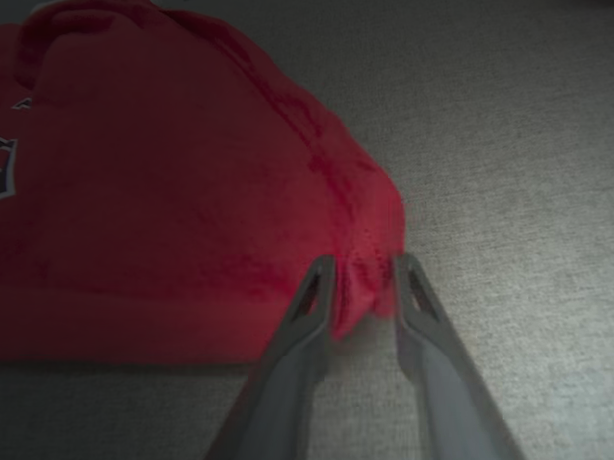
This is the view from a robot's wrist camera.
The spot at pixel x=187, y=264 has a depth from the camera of 5 inches.
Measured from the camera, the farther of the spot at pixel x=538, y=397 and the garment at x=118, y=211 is the garment at x=118, y=211.
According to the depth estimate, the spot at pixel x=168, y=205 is 6 inches from the camera.
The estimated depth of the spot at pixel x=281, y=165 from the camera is 6 inches.
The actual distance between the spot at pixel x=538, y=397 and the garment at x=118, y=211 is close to 6 inches.
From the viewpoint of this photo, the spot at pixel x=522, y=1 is 8 inches away.
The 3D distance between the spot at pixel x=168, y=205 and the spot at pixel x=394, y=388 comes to 4 inches.
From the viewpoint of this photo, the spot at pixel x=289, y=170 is 6 inches away.
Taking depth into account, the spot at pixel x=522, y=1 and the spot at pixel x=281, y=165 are 7 inches apart.
